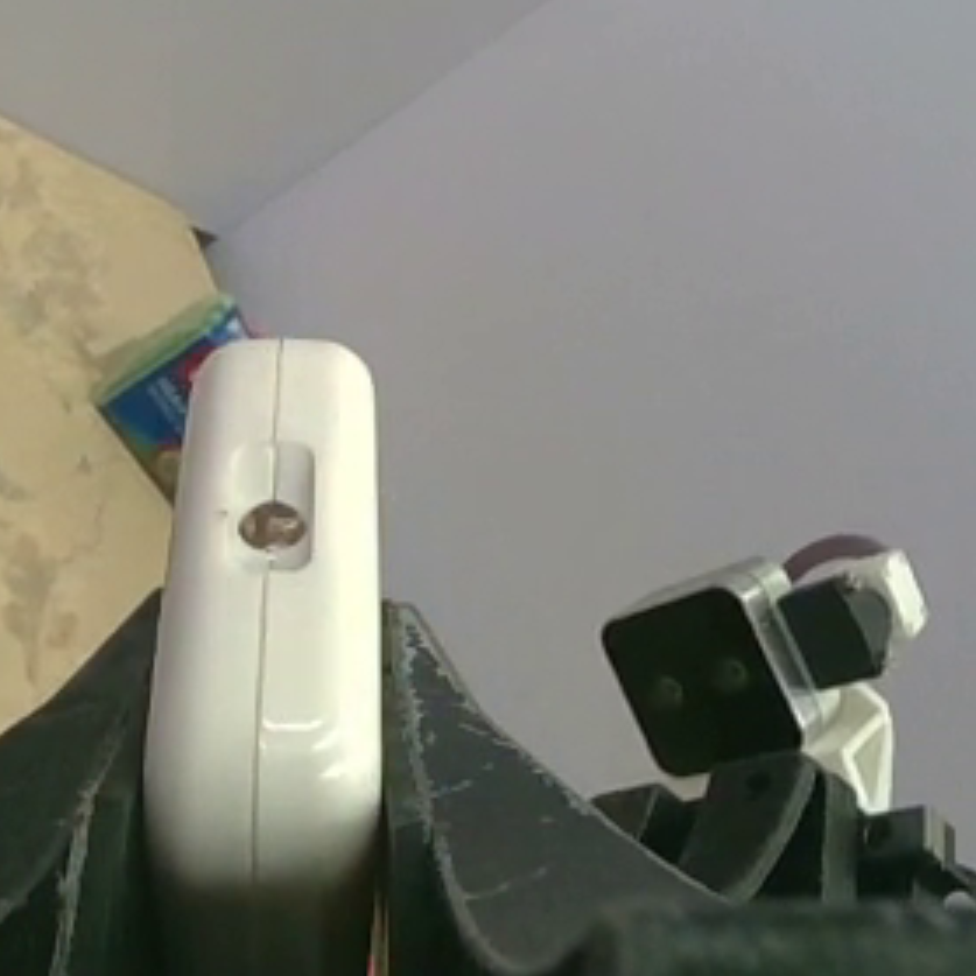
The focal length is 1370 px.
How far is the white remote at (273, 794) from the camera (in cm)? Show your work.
Physical span ≈ 1.6 cm
Edges: (145, 794), (379, 794)
Apparent span = 379 − 145 = 234 px
Depth = focal length × physical span ÷ apparent span = 1370 × 1.6 ÷ 234 = 9.4 cm
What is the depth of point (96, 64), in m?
0.790
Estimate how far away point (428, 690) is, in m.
0.118
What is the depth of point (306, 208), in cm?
96.7
